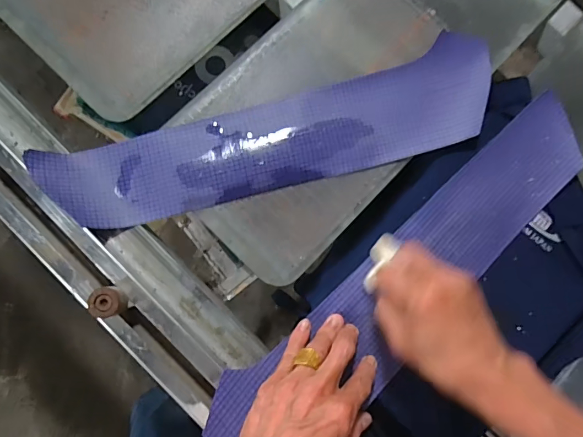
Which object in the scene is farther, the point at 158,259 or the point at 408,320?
the point at 158,259

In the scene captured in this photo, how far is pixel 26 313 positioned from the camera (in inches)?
41.84

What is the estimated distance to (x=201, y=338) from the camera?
38.0cm

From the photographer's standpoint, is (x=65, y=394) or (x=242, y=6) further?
(x=65, y=394)

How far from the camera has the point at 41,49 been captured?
1.273 feet

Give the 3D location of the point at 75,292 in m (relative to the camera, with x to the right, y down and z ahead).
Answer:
(-0.182, 0.062, 0.349)

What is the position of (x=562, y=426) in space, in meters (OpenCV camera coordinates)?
(0.177, 0.136, 0.280)

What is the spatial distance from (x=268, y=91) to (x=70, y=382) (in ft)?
3.245

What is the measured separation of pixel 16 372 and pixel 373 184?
1071mm

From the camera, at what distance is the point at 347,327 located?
39.0 centimetres

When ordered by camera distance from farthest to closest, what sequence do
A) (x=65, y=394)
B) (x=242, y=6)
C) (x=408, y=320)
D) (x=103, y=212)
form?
1. (x=65, y=394)
2. (x=242, y=6)
3. (x=103, y=212)
4. (x=408, y=320)

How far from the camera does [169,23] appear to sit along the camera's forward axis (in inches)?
16.27

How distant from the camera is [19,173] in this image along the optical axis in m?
0.353

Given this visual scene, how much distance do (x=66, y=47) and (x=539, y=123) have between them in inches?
18.52

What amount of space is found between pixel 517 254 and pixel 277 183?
0.249 m

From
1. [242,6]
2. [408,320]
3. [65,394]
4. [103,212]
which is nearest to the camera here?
[408,320]

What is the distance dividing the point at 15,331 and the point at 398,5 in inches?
44.74

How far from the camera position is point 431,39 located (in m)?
0.435

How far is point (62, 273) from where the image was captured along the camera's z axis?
0.350 meters

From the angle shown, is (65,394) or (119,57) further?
(65,394)

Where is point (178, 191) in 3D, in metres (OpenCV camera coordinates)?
(-0.106, -0.025, 0.389)

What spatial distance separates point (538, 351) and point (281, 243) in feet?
0.870

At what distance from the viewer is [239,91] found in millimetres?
410
